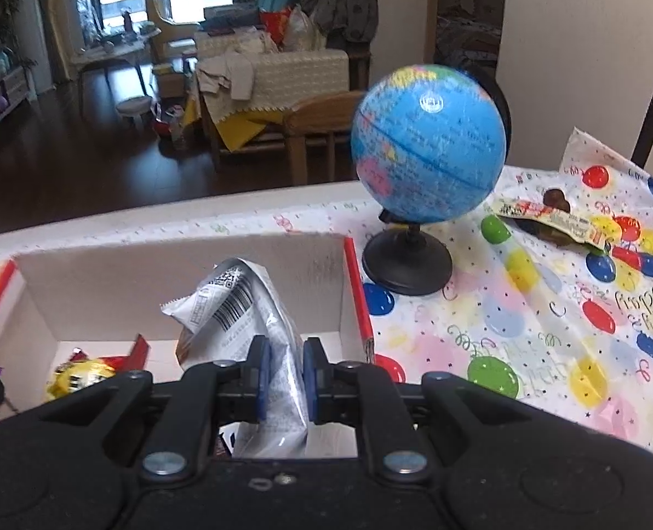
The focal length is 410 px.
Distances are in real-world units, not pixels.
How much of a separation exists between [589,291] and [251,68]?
1639 millimetres

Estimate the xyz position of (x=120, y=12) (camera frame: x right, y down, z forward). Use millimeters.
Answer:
(-2228, -2805, 3467)

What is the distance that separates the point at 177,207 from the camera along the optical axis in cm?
49.5

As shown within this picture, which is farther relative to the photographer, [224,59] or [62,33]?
[62,33]

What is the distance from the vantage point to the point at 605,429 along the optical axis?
10.68 inches

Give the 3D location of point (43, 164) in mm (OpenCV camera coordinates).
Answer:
(-1834, -650, 2143)

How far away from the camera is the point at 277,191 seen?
20.52 inches

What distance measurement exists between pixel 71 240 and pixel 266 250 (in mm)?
312

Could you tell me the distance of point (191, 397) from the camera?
79 millimetres

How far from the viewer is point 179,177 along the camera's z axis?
6.565ft

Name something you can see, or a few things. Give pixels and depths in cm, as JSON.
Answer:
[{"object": "silver snack bag", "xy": [251, 316], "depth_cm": 15.4}, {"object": "flat snack wrapper", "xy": [553, 214], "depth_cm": 45.7}, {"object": "blue globe", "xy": [425, 144], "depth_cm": 28.2}]

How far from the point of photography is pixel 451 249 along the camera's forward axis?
1.462ft

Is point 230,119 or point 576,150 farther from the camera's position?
point 230,119

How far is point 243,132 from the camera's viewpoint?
186.9 cm

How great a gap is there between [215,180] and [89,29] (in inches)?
131.65

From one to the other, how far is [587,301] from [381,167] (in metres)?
0.278

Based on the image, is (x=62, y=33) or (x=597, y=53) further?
(x=62, y=33)

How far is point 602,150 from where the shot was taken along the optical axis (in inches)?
18.41
